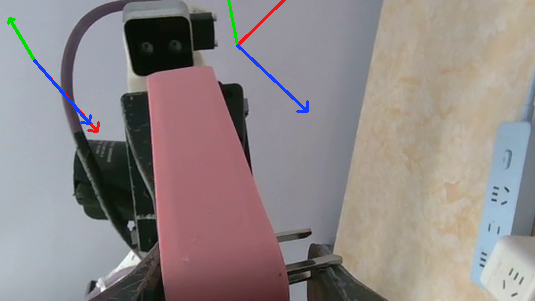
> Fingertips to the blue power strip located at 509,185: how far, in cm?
36.1
